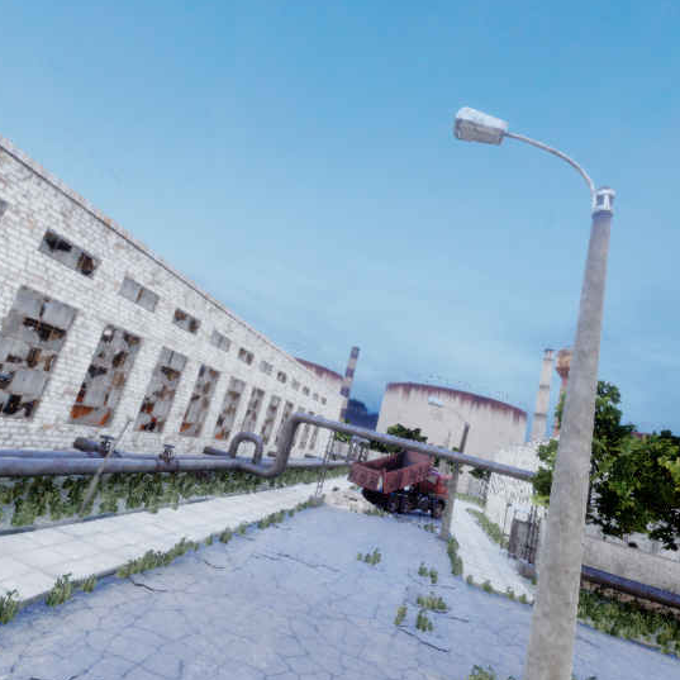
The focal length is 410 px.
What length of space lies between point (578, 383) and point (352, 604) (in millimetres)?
9786

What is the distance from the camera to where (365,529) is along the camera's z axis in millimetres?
22437

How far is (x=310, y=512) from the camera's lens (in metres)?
23.2

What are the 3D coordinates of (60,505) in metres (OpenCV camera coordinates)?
(-8.61, 5.10, 12.12)

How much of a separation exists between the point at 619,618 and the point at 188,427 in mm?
29254

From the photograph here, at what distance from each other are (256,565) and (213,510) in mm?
5833

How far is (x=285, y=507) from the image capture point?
22.6m

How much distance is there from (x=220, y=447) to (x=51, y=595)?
25772 mm

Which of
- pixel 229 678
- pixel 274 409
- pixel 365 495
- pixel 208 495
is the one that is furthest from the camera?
pixel 274 409

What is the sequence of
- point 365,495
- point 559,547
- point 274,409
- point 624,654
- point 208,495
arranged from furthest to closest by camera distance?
point 274,409
point 365,495
point 208,495
point 624,654
point 559,547

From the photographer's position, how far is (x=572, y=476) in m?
5.18

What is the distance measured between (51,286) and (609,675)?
23550mm

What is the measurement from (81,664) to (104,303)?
1649 centimetres

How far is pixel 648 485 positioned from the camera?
55.9ft

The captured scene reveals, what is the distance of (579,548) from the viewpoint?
197 inches

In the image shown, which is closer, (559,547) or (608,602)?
(559,547)

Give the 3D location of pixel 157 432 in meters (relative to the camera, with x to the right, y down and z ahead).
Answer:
(-11.52, 5.85, 25.10)

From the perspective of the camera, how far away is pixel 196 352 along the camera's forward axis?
27.3 metres

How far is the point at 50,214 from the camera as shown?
16.0 metres

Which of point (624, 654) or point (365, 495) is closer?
point (624, 654)

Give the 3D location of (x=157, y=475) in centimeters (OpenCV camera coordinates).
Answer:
(-904, 671, 1968)

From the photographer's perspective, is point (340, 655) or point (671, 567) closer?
point (340, 655)

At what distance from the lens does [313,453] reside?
59.3m
